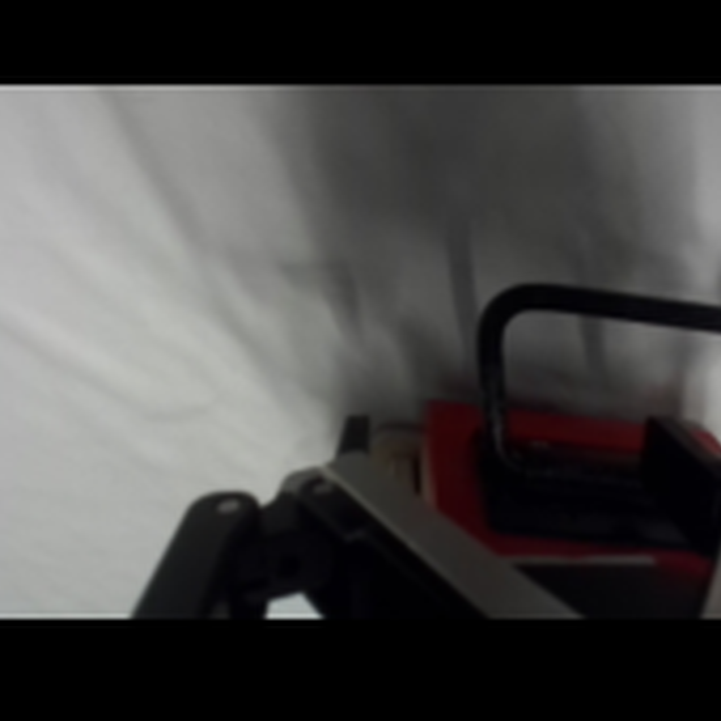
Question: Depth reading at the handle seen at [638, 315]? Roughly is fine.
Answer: 14 cm

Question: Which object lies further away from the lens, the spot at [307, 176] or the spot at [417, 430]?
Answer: the spot at [417, 430]

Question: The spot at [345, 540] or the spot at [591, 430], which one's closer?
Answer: the spot at [345, 540]

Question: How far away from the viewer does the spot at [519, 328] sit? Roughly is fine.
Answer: 19 cm

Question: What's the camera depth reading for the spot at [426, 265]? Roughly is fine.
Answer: 18 cm

